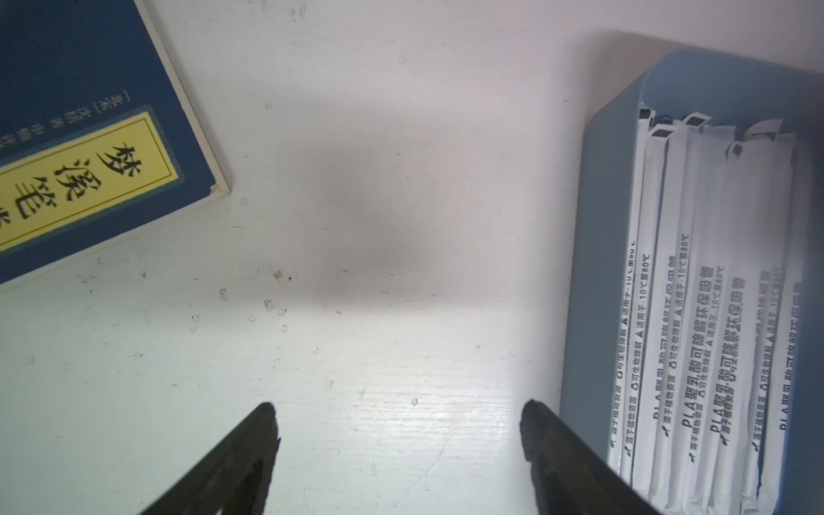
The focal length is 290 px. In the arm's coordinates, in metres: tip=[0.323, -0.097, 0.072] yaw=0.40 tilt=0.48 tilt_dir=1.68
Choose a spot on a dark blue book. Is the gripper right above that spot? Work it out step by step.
Dark blue book: pixel (89, 112)
Going straight down, the gripper lands at: (391, 350)
Offset right in the image ≈ -0.133 m
Offset up in the image ≈ 0.109 m
Image right, in the arm's axes = (cos(yaw), sin(yaw)) = (cos(0.40), sin(0.40)) = (0.921, 0.389)
Image up, in the arm's axes = (-sin(yaw), cos(yaw)) = (-0.389, 0.921)
Move = offset right · image right + offset up · image up = -0.133 · (0.921, 0.389) + 0.109 · (-0.389, 0.921) = (-0.165, 0.049) m
New position = tip + move = (0.323, -0.097) + (-0.165, 0.049) = (0.158, -0.048) m
Distance to move = √((-0.165)² + 0.049²) = 0.172 m
Lined up (within 0.02 m)? 0.172 ≥ 0.02, so no
